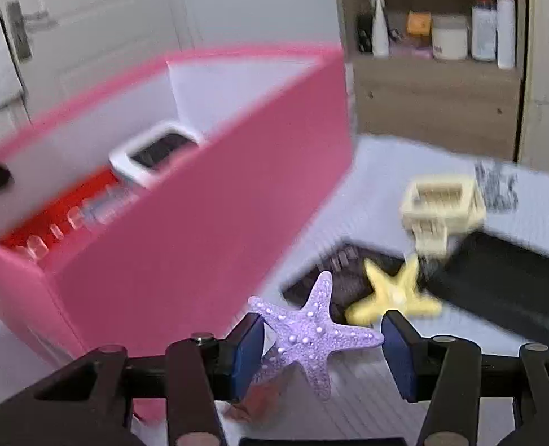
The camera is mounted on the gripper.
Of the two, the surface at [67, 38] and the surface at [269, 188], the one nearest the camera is the surface at [269, 188].
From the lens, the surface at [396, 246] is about 0.281m away.
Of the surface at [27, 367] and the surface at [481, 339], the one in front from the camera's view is the surface at [481, 339].
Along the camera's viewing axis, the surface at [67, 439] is 0.055m out.
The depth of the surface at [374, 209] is 0.321m.
